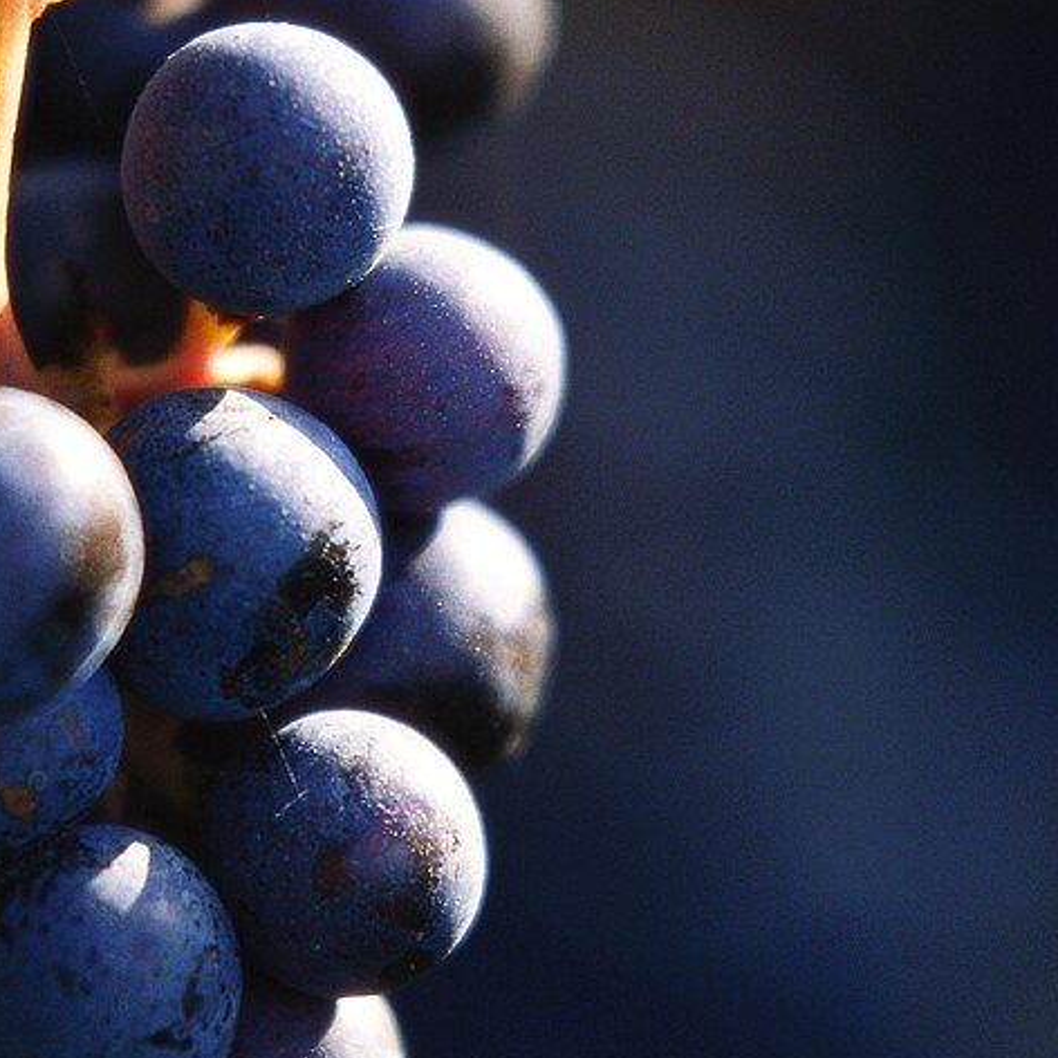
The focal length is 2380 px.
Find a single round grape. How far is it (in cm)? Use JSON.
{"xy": [90, 987], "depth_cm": 10.3}
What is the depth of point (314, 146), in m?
0.10
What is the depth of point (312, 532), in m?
0.10
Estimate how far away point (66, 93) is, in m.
0.12
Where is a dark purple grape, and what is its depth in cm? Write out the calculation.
Position in the image: (240, 552)
Edges: (238, 718), (243, 393)
Apparent size = √((243 − 238)² + (718 − 393)²) = 325 px
Actual size ≈ 1.4 cm
Distance from the camera = focal length × actual size ÷ apparent size = 2380 × 1.4 ÷ 325 = 10.3 cm
